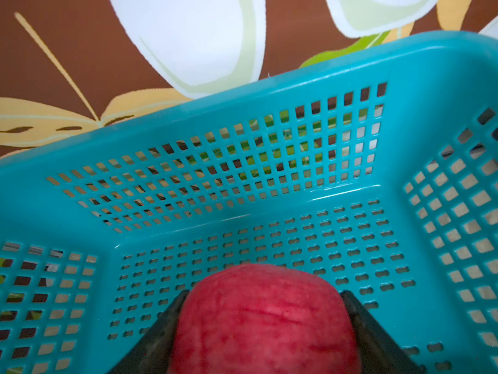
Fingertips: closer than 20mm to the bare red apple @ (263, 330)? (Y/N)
N
